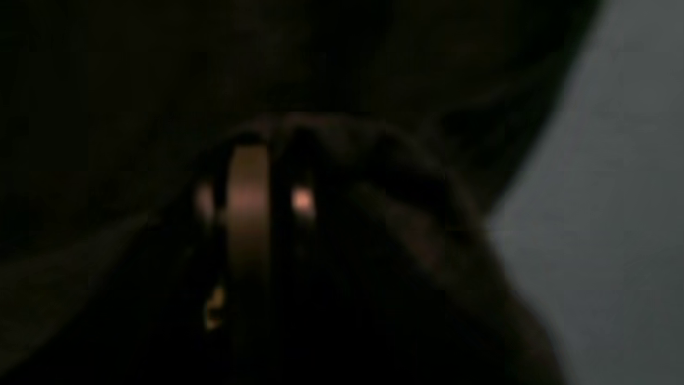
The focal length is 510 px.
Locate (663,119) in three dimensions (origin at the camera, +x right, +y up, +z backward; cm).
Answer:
(8.1, 1.8, -14.4)

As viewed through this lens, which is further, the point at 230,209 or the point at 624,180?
the point at 624,180

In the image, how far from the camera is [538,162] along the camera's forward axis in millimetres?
140

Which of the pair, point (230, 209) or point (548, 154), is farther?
point (548, 154)

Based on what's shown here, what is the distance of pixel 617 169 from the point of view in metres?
0.141

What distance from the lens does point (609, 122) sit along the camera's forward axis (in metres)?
0.144

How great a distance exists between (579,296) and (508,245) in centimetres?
2.0

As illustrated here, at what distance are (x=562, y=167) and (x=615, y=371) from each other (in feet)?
0.166

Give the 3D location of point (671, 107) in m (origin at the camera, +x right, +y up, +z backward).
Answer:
(0.083, 0.022, -0.144)

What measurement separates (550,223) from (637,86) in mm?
44

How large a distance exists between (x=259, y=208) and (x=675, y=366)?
105 mm

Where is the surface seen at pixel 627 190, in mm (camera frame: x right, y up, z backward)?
(70, 0, -139)

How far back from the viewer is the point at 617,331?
131mm

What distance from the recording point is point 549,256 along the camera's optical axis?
0.446 ft

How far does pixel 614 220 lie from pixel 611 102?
32 mm

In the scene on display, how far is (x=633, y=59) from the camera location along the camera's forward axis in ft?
0.486

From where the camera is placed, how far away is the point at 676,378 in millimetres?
128

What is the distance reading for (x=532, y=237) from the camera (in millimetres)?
136

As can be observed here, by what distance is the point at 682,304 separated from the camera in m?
0.132
